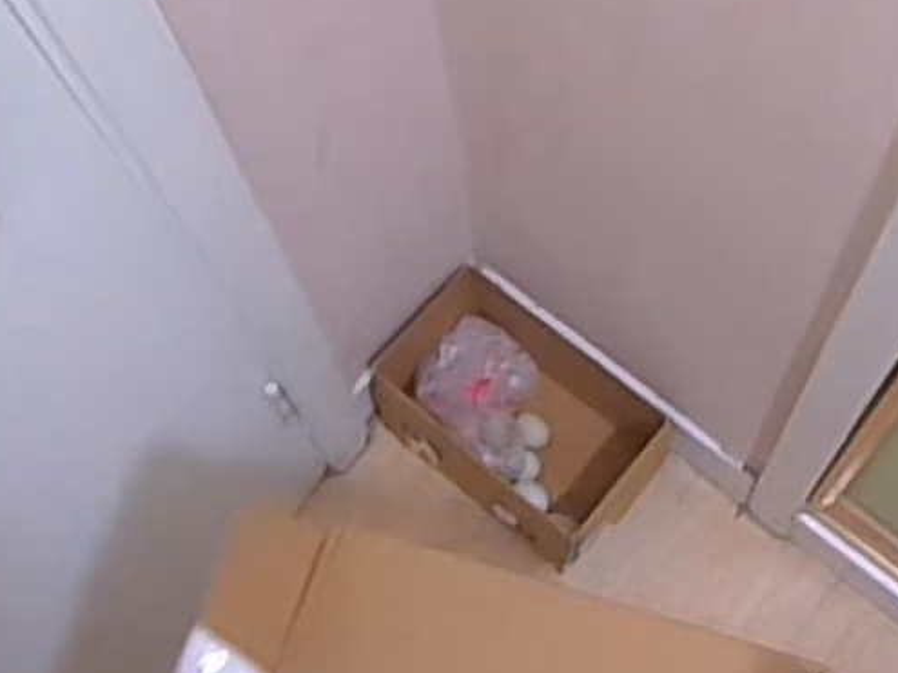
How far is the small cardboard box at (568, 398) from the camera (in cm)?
139.5
